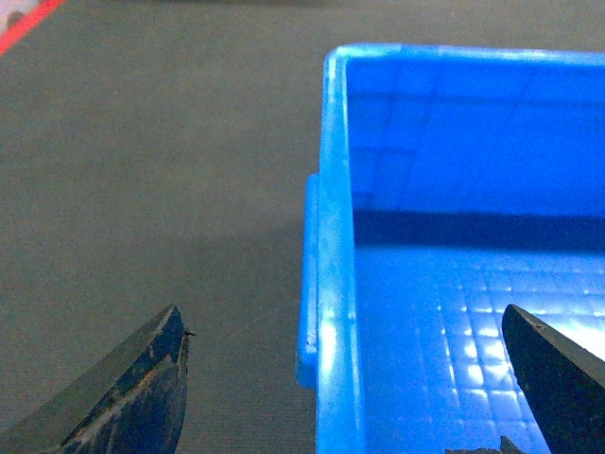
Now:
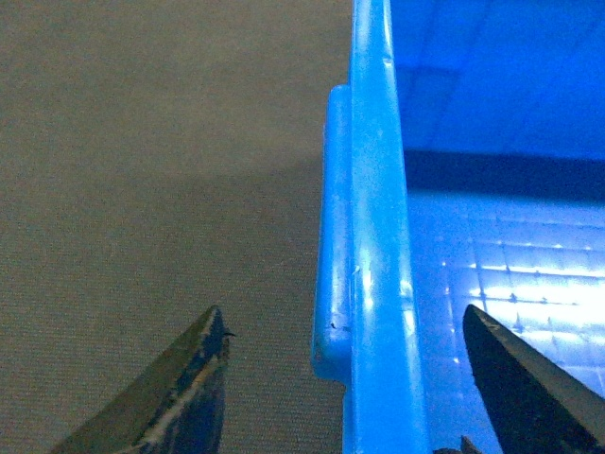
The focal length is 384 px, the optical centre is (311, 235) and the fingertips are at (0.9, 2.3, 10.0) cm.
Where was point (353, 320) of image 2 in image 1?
[318, 338]
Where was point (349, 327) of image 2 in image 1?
[316, 344]
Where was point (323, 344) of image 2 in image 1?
[302, 356]
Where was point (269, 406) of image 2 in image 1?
[266, 434]
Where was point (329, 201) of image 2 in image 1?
[306, 259]
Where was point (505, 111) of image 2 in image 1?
[456, 178]
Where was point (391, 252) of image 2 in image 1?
[341, 292]
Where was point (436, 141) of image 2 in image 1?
[403, 204]
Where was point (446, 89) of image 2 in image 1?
[406, 163]
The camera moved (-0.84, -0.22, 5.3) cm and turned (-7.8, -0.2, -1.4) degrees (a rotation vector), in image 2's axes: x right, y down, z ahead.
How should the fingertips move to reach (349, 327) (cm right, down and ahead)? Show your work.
Same point in image 1: (316, 344)
Lens distortion: small
Corrected for the turn = (316, 344) rotated by (7.8, 0.2, 1.4) degrees = (315, 289)
Disparity in y = 289 - 327 = -38 px
Pixels from centre = 289 - 235 = 54 px
Depth = (focal length * move down - pixels from centre * move ahead) / disparity = (384 * (-0.22) - 54 * 5.3) / (-38) = (-84.48 - 286.2) / (-38) = -370.68 / (-38) = 9.8 cm
Right of the camera = (x - centre x) * depth / focal length = (349 - 311) * 9.8 / 384 = 1.0 cm
Down from the camera = (y - centre y) * depth / focal length = (327 - 235) * 9.8 / 384 = 2.3 cm
Offset = (right, down, depth) - fingertips = (1.0, 2.3, 9.8) - (0.9, 2.3, 10.0) = (0.1, 0.0, -0.2) cm
Would closing now pinch that exact spot? yes
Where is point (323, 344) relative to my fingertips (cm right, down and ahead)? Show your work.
Same point in image 1: (302, 356)
Lens distortion: small
Corrected for the turn = (302, 356) rotated by (7.8, 0.2, 1.4) degrees = (301, 300)
Disparity in y = 300 - 344 = -44 px
Pixels from centre = 300 - 235 = 65 px
Depth = (focal length * move down - pixels from centre * move ahead) / disparity = (384 * (-0.22) - 65 * 5.3) / (-44) = (-84.48 - 344.5) / (-44) = -428.98 / (-44) = 9.7 cm
Right of the camera = (x - centre x) * depth / focal length = (323 - 311) * 9.7 / 384 = 0.3 cm
Down from the camera = (y - centre y) * depth / focal length = (344 - 235) * 9.7 / 384 = 2.8 cm
Offset = (right, down, depth) - fingertips = (0.3, 2.8, 9.7) - (0.9, 2.3, 10.0) = (-0.6, 0.5, -0.3) cm
Would closing now pinch that exact spot? yes
